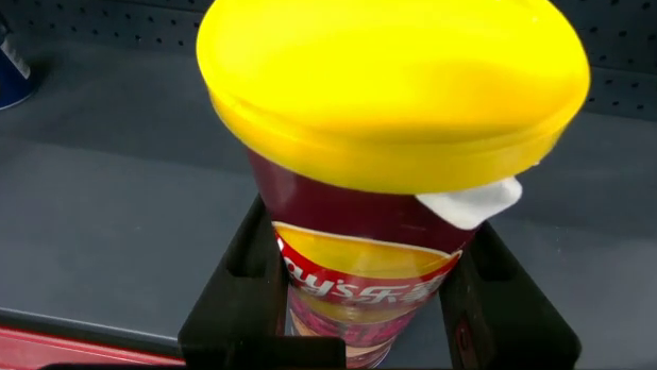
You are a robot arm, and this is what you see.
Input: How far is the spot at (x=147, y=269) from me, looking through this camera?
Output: Roughly 24.6 cm.
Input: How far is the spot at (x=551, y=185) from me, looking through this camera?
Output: Roughly 31.7 cm.
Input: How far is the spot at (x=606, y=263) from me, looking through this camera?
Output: Roughly 27.3 cm.
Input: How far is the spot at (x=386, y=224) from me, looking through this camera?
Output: Roughly 6.3 cm.
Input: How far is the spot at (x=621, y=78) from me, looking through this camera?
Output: Roughly 35.0 cm.
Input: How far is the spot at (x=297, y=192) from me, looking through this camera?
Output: Roughly 6.1 cm.
